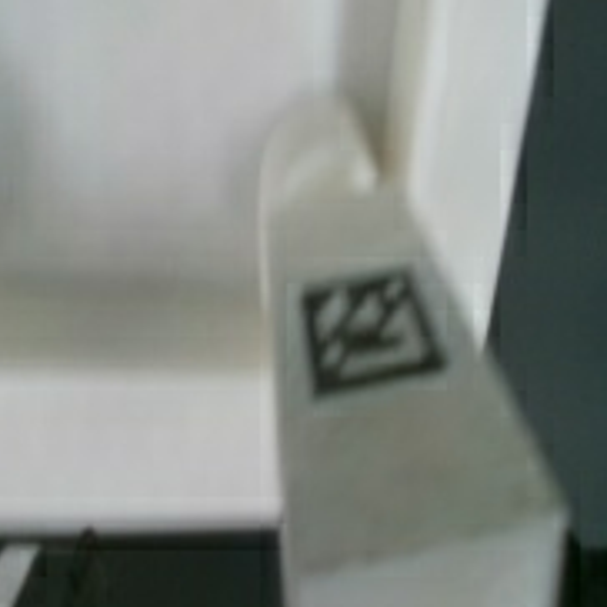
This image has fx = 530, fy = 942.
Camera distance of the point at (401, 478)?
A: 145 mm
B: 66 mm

B

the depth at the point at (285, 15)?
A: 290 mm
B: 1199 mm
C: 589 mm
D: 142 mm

D

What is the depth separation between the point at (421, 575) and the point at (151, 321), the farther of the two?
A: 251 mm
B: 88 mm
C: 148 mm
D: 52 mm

B

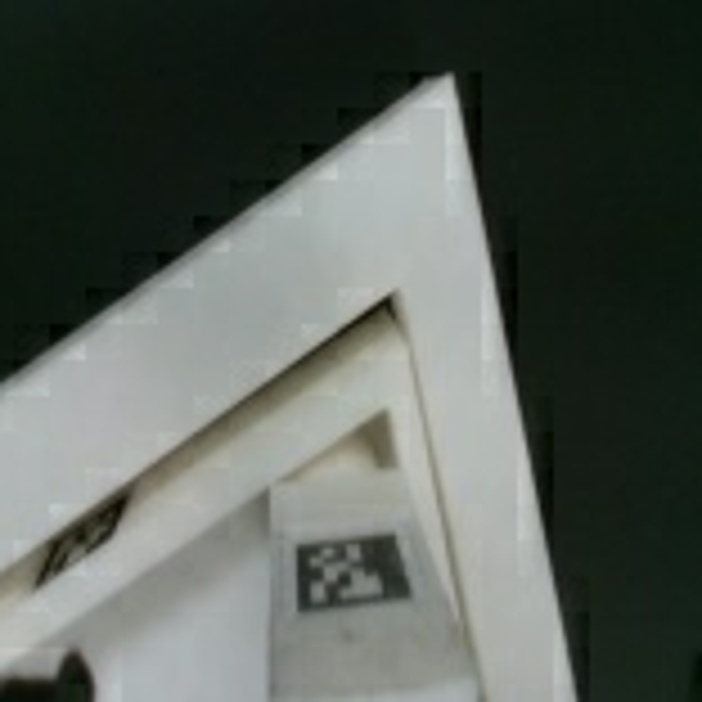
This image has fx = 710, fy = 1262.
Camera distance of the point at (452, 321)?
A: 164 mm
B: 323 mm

A

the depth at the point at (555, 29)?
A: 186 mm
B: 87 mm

A

